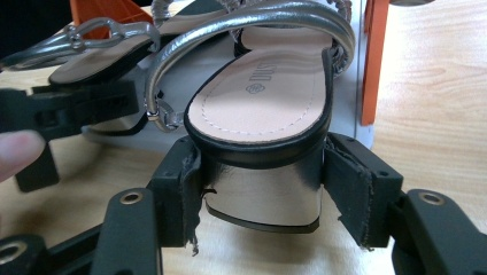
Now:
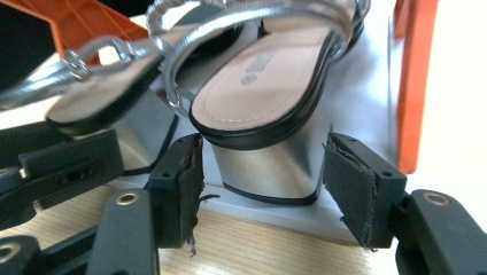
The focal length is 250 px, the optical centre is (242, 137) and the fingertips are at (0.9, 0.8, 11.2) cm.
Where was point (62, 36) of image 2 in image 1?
[79, 10]
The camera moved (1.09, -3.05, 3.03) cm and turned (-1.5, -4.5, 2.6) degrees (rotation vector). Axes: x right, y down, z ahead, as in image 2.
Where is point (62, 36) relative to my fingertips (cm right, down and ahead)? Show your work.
Same point in image 1: (79, 10)
Lens distortion: small
Without the rotation = (79, 10) rotated by (1.5, 4.5, -2.6) degrees = (98, 15)
Parallax in x = 98 − 62 = 36 px
Pixels from centre = 98 − 242 = -144 px
Depth = (focal length × move right − pixels from centre × move ahead) ÷ parallax = (250 × 1.09 − (-144) × 3.03) ÷ 36 = (272.5 − (-436.32)) ÷ 36 = 708.82 ÷ 36 = 19.7 cm
Right of the camera ≈ -14.3 cm
Down from the camera ≈ -8.1 cm
From the fingertips = (right, down, depth) − fingertips = (-14.3, -8.1, 19.7) − (0.9, 0.8, 11.2) = (-15.2, -8.9, 8.5) cm
Between the fingers? no
